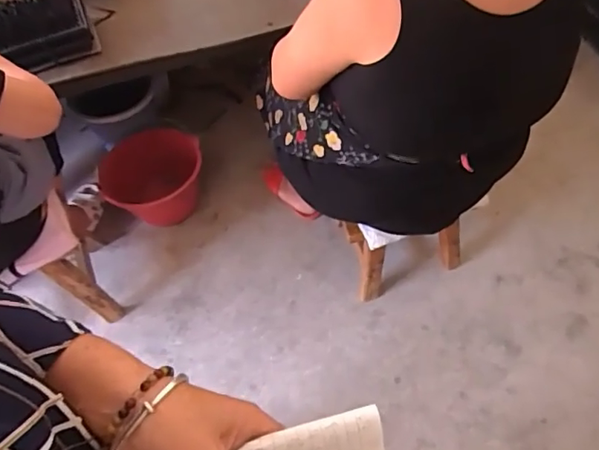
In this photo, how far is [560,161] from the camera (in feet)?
5.364

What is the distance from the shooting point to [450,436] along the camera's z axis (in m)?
1.296

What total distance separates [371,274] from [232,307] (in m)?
0.402

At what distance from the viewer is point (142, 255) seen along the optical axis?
5.268ft

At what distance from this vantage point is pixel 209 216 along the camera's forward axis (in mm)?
1579

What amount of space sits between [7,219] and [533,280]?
1.299 m

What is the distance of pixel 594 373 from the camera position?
1.324 metres

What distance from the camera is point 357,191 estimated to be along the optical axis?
108.3 centimetres

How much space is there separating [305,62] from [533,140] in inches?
44.68

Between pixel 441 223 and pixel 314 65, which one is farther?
pixel 441 223

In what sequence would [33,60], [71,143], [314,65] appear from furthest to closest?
[71,143] > [33,60] > [314,65]

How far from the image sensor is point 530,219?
1.551m

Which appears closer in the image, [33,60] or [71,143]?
[33,60]

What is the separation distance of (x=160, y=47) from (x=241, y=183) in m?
0.524

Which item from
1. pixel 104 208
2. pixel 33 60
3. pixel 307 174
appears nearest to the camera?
pixel 307 174

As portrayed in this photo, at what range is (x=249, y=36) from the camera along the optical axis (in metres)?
1.250

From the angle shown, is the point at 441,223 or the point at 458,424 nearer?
the point at 441,223

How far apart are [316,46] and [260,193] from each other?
831mm

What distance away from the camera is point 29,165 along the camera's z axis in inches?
45.64

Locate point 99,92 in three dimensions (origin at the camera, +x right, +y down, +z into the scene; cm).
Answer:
(-56.6, -38.7, 149.3)

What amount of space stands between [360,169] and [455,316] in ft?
2.004

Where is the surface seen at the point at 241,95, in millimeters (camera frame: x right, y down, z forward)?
(-207, -484, 1889)

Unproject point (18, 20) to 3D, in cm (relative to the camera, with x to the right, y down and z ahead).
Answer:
(-66.8, -49.6, 123.9)
